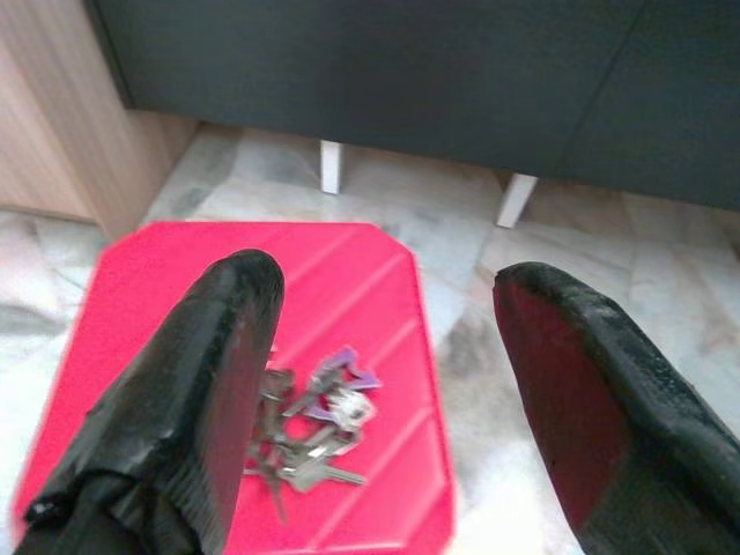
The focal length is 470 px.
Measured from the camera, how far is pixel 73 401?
30.9 centimetres

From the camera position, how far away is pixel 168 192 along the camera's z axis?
3.412 feet

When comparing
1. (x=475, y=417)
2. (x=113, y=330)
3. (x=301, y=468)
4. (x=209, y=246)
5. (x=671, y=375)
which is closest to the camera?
(x=671, y=375)

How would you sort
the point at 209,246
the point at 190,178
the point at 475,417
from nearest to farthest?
the point at 209,246, the point at 475,417, the point at 190,178

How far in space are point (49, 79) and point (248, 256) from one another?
2.521 feet

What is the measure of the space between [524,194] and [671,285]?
378 millimetres

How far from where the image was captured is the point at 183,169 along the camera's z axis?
3.575 ft

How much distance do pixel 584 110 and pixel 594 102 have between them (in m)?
0.018

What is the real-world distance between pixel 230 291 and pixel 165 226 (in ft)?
1.210

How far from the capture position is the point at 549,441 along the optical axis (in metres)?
0.079

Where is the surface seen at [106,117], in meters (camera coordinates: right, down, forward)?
(-0.448, -0.263, 0.804)

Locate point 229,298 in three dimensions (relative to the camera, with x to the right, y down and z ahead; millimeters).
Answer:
(-21, 5, 72)

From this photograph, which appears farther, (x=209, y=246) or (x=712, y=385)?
(x=712, y=385)

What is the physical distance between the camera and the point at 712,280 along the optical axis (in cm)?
100.6

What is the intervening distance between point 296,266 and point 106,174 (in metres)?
0.622

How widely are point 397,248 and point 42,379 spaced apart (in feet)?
2.282

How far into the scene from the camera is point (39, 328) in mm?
821

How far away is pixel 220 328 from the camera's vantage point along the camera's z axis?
0.216 feet

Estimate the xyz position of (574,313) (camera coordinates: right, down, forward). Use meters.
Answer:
(0.032, 0.007, 0.071)

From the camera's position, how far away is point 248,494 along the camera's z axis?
28.1cm

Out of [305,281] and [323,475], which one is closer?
[323,475]

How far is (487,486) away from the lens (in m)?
0.724
